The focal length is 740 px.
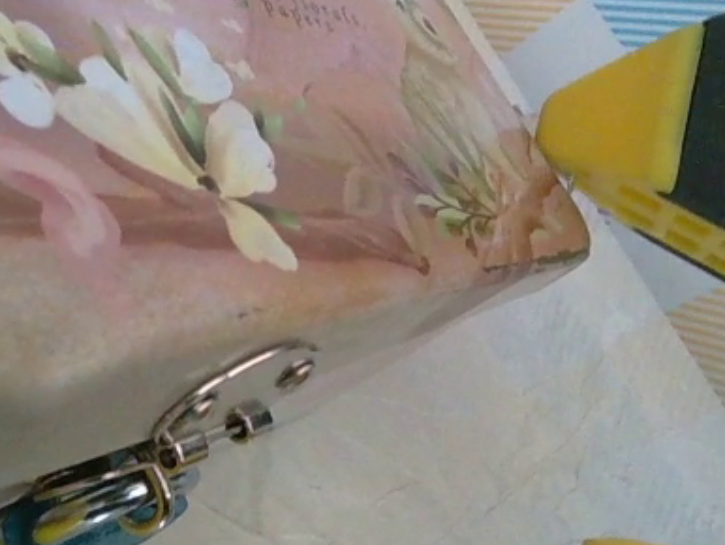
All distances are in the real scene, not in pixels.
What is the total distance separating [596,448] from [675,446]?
0.11 meters

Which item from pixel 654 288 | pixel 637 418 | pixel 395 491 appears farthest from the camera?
pixel 654 288

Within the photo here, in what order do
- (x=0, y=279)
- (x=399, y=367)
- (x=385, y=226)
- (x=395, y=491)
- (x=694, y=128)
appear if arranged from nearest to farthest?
(x=0, y=279) → (x=385, y=226) → (x=694, y=128) → (x=395, y=491) → (x=399, y=367)

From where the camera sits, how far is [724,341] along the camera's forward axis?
2.034 ft

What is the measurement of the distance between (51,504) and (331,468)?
0.12m

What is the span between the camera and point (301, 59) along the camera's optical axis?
98 millimetres

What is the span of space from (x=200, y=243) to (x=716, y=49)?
5.05 inches

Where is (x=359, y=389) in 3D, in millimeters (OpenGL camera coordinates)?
(-1, -36, -224)

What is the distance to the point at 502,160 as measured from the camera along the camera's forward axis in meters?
0.14

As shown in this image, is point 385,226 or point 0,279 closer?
point 0,279

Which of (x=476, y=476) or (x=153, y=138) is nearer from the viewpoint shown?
(x=153, y=138)

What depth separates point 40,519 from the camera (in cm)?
8.3

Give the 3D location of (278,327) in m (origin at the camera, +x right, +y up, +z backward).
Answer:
(-0.008, -0.005, -0.069)

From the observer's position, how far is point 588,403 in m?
0.36

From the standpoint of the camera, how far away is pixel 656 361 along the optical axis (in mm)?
490

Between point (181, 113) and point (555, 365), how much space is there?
310mm

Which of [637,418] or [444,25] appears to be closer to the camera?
[444,25]

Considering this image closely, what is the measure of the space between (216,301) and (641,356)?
0.45 meters

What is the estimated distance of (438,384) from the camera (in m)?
0.26

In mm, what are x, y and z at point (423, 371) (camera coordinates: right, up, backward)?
(21, -34, -259)

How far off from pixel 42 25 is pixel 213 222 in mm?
23

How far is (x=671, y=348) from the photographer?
537 mm

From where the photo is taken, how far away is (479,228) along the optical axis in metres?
0.12
